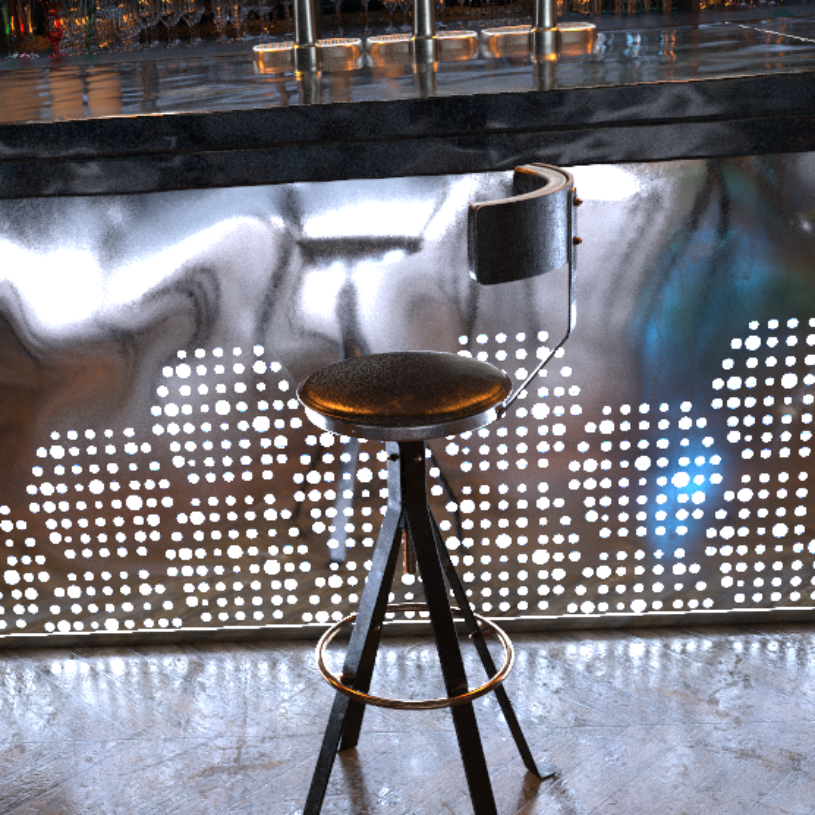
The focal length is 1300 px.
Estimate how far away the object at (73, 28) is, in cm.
533.0
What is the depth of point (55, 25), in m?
5.29
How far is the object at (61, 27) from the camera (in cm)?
550.4
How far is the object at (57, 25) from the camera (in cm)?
542.1
